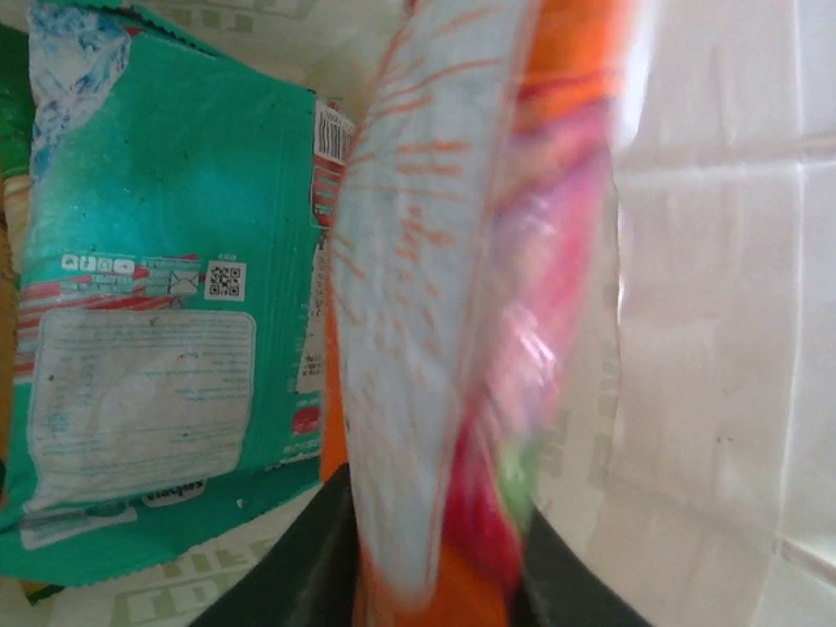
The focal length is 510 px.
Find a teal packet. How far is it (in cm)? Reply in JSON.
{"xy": [157, 274], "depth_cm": 14.4}
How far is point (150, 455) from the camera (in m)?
0.149
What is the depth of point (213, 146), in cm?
14.9
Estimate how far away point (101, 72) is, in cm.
12.9
